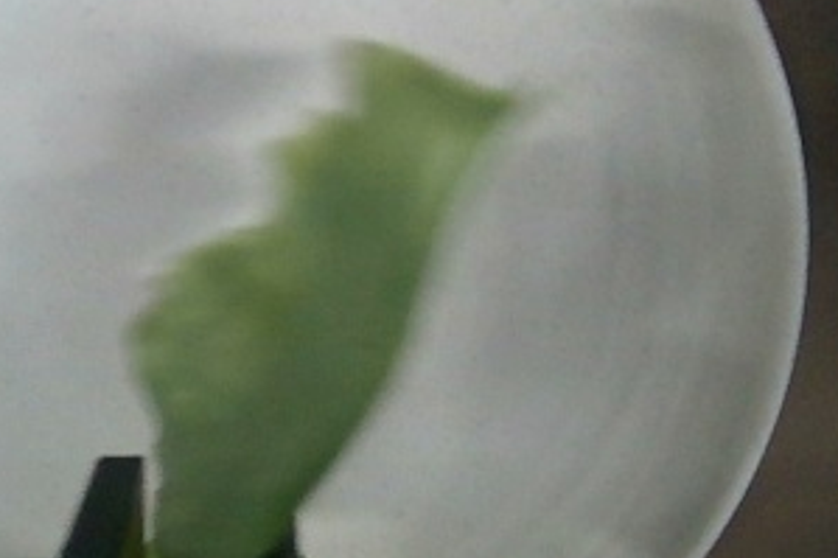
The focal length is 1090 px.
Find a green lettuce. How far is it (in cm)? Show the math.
Location: (267, 337)
Endpoints: (135, 371), (334, 454)
Apparent size = sqrt((334 - 135)^2 + (454 - 371)^2) = 216 px
Actual size ≈ 3.6 cm
Distance from the camera = focal length * actual size / apparent size = 1090 * 3.6 / 216 = 18.2 cm
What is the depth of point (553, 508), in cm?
18.2
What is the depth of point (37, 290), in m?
0.180
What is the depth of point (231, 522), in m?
0.140
